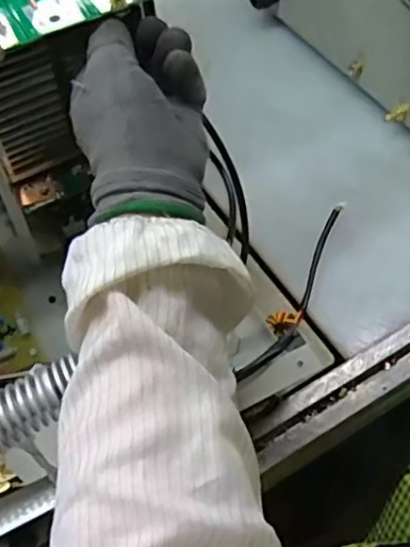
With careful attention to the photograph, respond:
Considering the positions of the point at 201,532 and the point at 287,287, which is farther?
the point at 287,287

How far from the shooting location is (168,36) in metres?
0.361

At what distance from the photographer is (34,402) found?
1.075 ft

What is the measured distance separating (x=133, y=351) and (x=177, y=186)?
0.096 m

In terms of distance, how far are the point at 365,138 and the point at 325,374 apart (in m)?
0.275

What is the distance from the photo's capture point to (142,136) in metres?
0.320

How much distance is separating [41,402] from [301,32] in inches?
21.77

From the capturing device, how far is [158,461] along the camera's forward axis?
0.261 m

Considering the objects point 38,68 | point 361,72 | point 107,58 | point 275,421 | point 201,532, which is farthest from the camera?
point 361,72

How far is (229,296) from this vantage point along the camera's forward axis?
1.048 feet

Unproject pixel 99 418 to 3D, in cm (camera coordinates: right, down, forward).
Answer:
(-4.8, 6.6, 27.2)

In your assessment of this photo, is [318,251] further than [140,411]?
Yes

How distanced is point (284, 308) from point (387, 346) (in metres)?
0.093

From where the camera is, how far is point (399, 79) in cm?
62.5

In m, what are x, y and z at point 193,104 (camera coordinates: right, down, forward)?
(-0.008, -0.109, 0.393)

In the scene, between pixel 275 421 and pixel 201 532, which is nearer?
pixel 201 532

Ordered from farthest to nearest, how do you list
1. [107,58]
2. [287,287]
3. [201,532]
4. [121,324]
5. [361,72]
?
[361,72] → [287,287] → [107,58] → [121,324] → [201,532]

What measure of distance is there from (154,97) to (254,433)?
283 mm

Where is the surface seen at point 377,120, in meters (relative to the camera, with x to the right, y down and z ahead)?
(0.183, -0.163, 0.657)

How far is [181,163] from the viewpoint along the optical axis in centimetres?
33.3

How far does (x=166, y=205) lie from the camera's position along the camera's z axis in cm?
31.9

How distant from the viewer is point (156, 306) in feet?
0.966

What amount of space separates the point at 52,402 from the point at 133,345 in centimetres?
7.9
